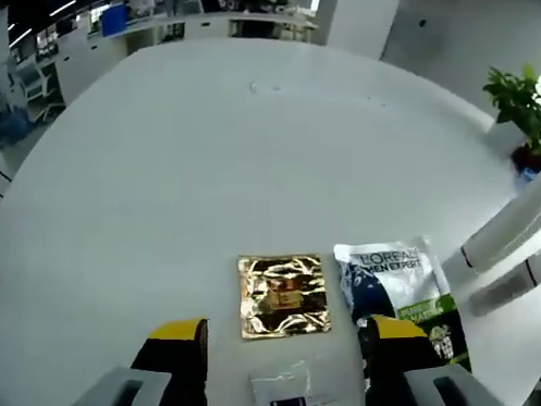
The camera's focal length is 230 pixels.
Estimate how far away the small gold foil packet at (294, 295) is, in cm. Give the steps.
Physical size ≈ 6.2 cm
Edges: (241, 297), (325, 294)
Apparent size = √((325 − 241)² + (297 − 294)²) = 84 px
Depth = focal length × physical size / apparent size = 230 × 6.2 / 84 = 17.0 cm
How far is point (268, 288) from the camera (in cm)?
16.2
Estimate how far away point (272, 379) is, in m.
0.125
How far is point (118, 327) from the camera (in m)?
0.124
